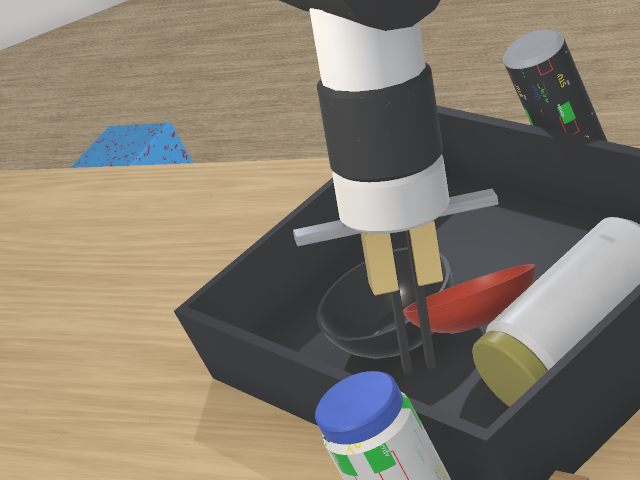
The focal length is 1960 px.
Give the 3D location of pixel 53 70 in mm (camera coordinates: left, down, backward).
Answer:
(645, -410, -4748)

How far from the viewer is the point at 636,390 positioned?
4.535 feet

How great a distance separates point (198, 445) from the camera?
1587 millimetres

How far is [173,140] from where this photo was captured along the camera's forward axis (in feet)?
11.68

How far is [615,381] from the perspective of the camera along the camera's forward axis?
1.37m

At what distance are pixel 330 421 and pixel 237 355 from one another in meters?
0.30

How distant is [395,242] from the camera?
170.6cm

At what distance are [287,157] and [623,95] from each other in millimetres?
710

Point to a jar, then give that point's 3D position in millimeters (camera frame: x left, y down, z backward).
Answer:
(559, 309), at (-170, 49, -1394)

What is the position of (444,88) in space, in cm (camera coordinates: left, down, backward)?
(-24.2, -29.4, -381.1)

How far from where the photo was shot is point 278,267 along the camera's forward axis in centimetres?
166.7

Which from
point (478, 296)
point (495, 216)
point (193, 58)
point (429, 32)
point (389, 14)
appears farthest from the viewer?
point (193, 58)

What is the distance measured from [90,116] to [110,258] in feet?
8.37

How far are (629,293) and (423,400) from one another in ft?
0.62

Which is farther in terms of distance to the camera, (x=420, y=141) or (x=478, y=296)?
(x=478, y=296)

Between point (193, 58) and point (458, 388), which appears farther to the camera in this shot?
point (193, 58)

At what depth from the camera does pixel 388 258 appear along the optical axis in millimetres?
1113

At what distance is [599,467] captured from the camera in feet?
4.45
